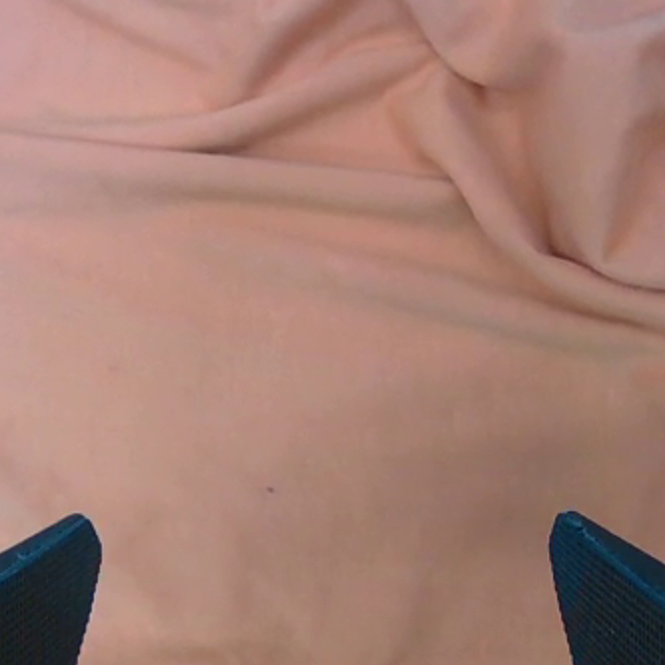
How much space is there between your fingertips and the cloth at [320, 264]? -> Estimated at 4.6 inches.
